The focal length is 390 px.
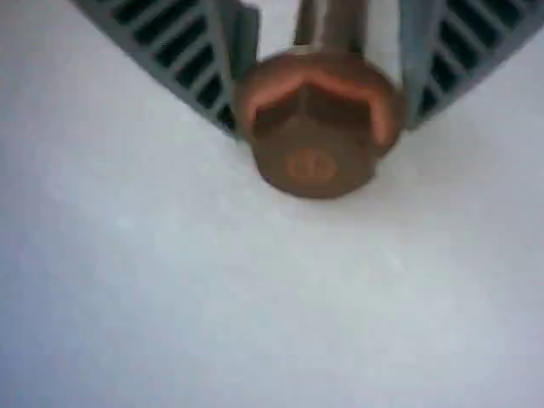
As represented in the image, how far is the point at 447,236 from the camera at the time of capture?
12.8 cm

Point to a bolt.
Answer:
(314,126)

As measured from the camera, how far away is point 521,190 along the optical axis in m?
0.12

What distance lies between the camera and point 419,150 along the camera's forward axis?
10.9cm

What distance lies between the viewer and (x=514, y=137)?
0.358 ft

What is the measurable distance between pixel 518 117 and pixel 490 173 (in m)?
0.02

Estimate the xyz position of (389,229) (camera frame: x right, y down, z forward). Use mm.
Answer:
(37, 8, 124)

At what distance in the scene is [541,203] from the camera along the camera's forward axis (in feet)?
0.41

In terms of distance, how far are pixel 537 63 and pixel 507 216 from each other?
0.05 metres

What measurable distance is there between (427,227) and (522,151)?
0.03 meters

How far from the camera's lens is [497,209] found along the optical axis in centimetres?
12.4

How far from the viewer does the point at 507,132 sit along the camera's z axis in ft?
0.35

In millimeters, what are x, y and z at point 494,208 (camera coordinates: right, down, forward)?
(69, 1, 123)

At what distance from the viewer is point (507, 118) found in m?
0.11
